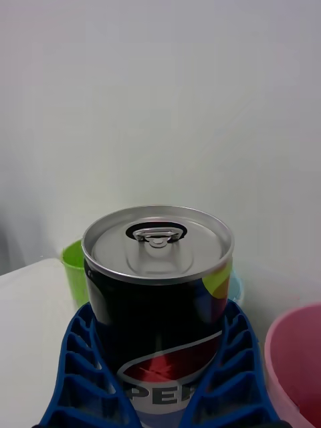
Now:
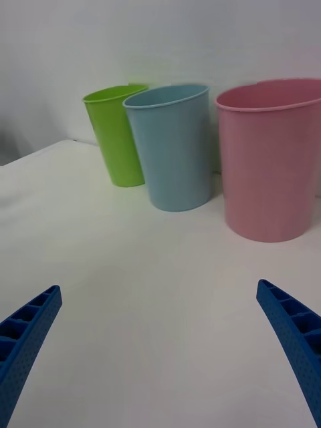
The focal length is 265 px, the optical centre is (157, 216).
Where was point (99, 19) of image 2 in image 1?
[103, 157]
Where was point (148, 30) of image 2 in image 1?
[159, 181]
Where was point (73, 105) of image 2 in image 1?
[66, 229]
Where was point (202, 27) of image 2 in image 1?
[232, 197]
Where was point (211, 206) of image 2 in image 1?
out of view
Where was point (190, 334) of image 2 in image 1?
out of view
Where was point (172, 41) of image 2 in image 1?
[189, 201]
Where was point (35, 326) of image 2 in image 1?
on the gripper
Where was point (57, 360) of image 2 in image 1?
out of view
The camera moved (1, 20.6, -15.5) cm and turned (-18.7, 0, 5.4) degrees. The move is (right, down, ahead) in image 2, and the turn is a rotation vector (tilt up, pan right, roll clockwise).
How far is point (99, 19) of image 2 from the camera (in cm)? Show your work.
In image 1: (103, 157)
Lens distortion: too large to triangulate
Estimated depth: about 65.9 cm
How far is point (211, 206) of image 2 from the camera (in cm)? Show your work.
In image 1: out of view, so can't triangulate
Estimated depth: about 55.6 cm
